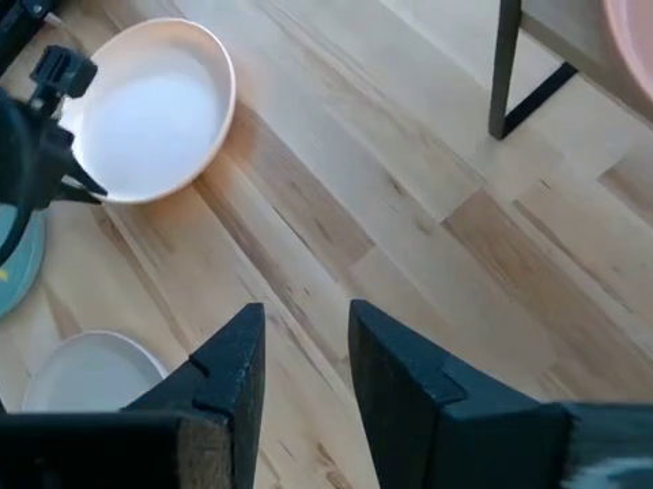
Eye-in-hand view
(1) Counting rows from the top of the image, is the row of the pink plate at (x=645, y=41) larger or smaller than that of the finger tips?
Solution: smaller
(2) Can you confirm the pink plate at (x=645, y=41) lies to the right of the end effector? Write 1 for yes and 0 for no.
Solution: 1
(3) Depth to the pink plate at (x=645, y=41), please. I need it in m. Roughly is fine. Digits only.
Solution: 0.17
